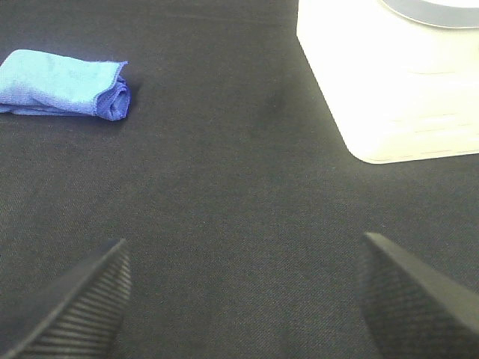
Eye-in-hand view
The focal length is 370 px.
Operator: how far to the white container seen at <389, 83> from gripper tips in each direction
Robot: Right 143 mm, up 20 mm, forward 247 mm
